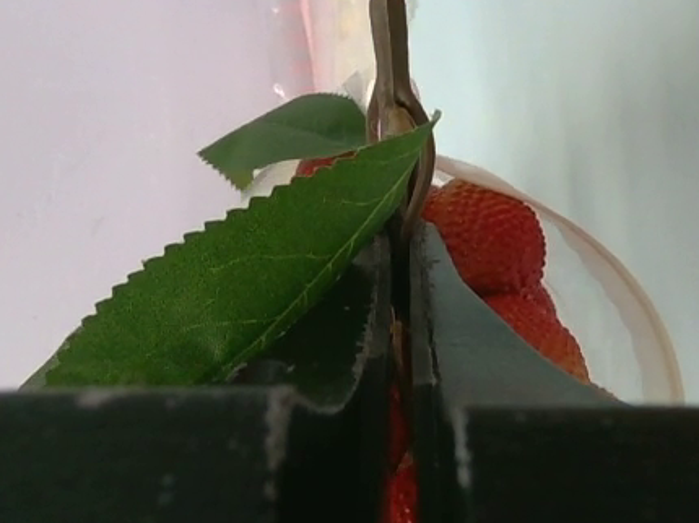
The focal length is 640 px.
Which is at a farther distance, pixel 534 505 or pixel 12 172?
pixel 12 172

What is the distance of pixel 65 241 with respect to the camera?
76.7 centimetres

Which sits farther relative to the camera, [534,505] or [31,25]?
[31,25]

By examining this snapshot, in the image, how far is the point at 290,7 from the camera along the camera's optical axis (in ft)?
2.845

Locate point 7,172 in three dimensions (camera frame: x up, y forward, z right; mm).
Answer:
(105, 762, -399)

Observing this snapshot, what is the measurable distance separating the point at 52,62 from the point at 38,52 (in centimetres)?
2.0

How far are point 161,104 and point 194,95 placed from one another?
0.045 metres

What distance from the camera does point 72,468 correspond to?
0.129ft

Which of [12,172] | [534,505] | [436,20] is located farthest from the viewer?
[12,172]

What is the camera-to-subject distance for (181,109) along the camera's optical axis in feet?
2.767

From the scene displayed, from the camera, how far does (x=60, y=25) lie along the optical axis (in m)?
0.816

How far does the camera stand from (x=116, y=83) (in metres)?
0.824

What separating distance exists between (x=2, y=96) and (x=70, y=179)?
0.413 ft

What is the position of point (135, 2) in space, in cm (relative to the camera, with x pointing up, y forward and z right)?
(34.2, 83.4, -27.9)

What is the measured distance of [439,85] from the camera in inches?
21.30

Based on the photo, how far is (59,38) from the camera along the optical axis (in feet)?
2.663

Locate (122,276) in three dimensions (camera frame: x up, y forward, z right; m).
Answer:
(-0.016, 0.776, -0.270)

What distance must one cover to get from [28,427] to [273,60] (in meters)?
0.916

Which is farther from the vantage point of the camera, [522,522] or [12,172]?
[12,172]

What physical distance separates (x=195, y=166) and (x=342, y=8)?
0.904 feet

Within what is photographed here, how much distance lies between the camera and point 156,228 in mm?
802

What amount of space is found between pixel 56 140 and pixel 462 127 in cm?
52.8

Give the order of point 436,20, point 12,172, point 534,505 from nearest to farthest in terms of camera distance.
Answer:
point 534,505 < point 436,20 < point 12,172
